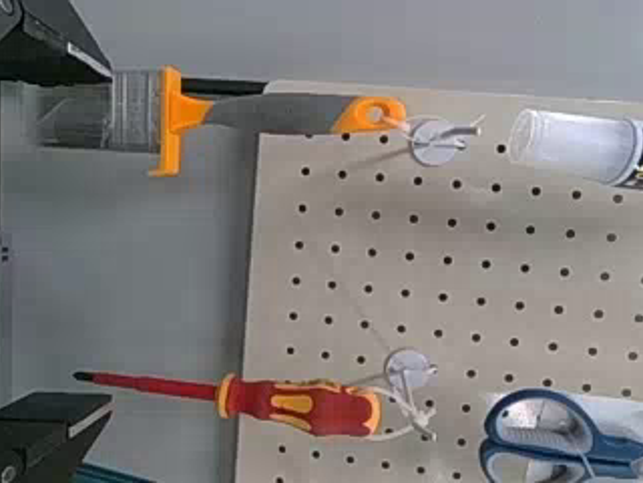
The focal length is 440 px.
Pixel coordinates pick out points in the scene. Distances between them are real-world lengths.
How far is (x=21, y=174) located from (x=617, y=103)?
506mm

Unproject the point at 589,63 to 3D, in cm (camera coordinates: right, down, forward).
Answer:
(20.9, -13.9, 34.0)

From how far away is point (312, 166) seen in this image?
0.343 m

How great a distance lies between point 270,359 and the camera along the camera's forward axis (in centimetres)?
36.0

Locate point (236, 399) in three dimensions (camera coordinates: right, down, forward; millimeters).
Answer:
(-52, 97, 266)

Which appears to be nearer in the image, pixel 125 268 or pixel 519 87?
pixel 519 87

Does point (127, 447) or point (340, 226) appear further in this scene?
point (127, 447)

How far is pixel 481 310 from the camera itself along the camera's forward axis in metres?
0.337

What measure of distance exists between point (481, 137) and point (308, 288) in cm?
17.6

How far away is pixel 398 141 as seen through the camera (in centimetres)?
33.4

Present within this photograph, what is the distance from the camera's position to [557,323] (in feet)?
1.088

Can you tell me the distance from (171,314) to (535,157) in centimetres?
32.3

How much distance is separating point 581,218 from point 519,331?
0.097 metres

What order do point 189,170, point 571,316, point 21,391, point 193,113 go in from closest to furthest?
point 193,113 → point 571,316 → point 189,170 → point 21,391

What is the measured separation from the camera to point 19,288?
41.7 cm

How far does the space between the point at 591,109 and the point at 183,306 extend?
36.8 cm

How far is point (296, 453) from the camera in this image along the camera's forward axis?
14.44 inches

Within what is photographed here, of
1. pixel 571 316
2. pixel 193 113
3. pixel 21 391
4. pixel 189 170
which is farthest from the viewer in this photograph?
pixel 21 391

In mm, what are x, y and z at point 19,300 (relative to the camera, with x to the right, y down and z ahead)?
(-294, 58, 418)

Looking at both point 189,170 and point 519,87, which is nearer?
point 519,87

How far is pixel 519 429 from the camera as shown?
255 mm

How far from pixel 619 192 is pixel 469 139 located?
0.117m

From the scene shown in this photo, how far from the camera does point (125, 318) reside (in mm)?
406
